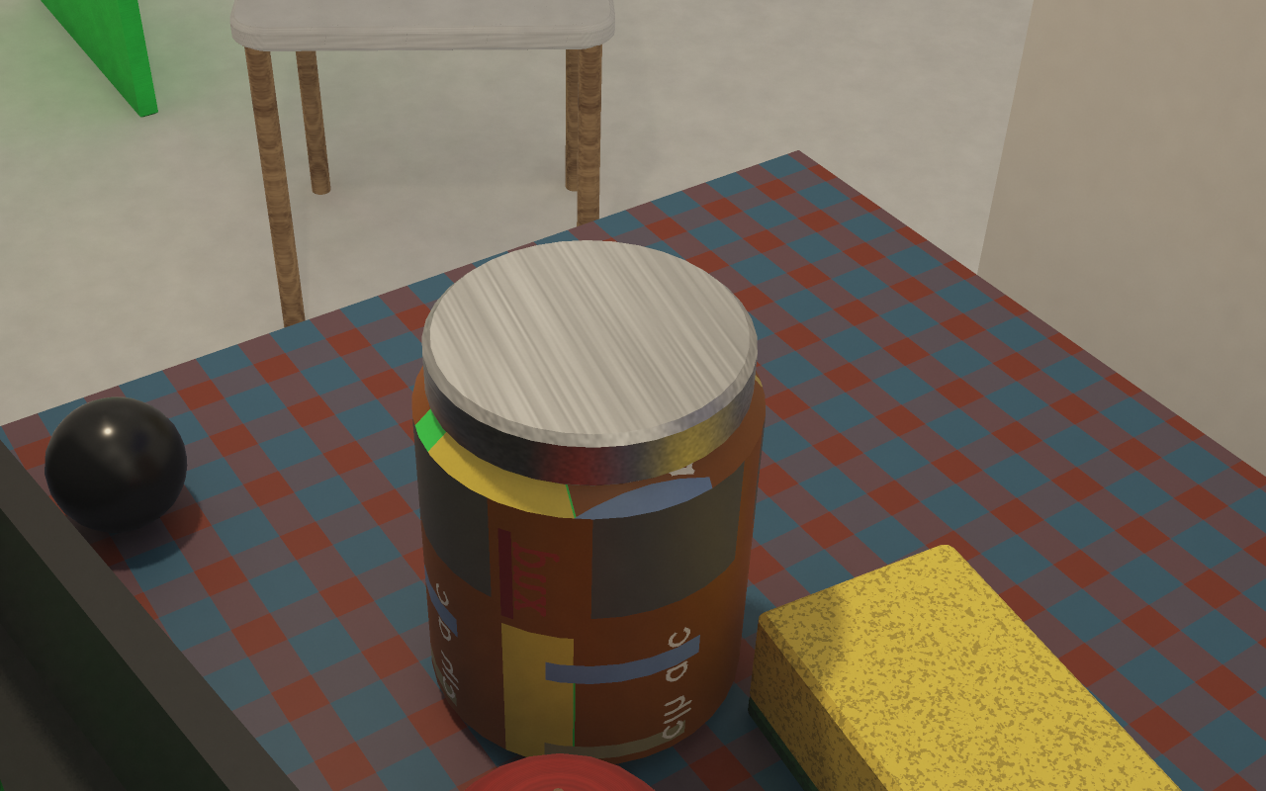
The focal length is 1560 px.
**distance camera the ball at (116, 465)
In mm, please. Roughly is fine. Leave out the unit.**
440

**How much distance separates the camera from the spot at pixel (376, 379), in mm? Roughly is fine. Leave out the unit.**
525

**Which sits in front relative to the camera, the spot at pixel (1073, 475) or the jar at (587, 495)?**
jar at (587, 495)

